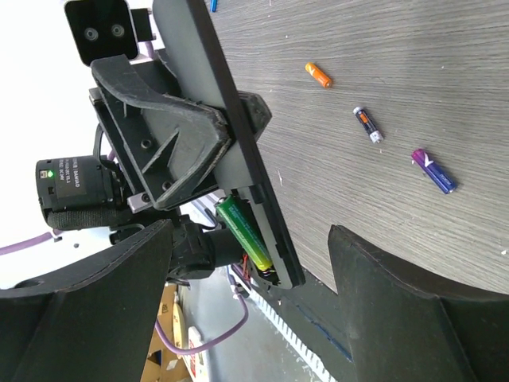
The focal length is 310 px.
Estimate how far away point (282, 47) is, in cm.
40.9
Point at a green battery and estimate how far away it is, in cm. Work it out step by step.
Pixel: (228, 210)
Opposite edges: (223, 201), (268, 268)
Size in the image = √((268 − 223)² + (268 − 201)²) = 81 px
Actual size ≈ 4.1 cm
Depth = focal length × actual size / size in the image = 310 × 4.1 / 81 = 15.7 cm
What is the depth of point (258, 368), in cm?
53.7
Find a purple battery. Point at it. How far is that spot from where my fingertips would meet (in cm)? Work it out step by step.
Where the fingertips would meet: pixel (249, 228), depth ≈ 14.9 cm
Purple battery: pixel (432, 169), depth ≈ 24.8 cm
Forward = object depth − fingertip depth = 24.8 − 14.9 = 9.9 cm
Right of the fingertips ≈ 14.4 cm
Down from the fingertips ≈ -3.5 cm
Straight-line distance = √(forward² + right² + down²) = √(9.9² + 14.4² + (-3.5)²) = 17.8 cm
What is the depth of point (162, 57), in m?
0.20
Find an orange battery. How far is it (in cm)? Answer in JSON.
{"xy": [312, 69], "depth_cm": 35.3}
